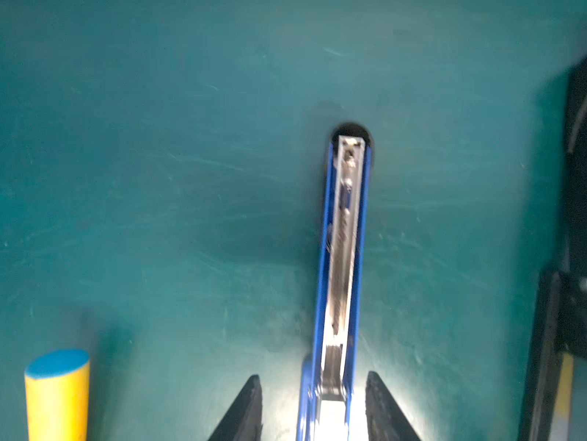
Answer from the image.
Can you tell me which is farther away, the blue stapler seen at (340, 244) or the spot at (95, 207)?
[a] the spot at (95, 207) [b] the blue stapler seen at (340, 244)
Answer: a
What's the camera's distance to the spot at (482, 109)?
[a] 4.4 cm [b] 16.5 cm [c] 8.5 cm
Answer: b
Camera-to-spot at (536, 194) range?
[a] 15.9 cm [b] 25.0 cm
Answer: a
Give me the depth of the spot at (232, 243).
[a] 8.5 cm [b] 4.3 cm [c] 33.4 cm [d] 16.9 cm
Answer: d
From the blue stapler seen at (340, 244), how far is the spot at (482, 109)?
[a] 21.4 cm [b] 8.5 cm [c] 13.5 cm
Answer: c
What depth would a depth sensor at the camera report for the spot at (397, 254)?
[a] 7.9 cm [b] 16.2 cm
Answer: b
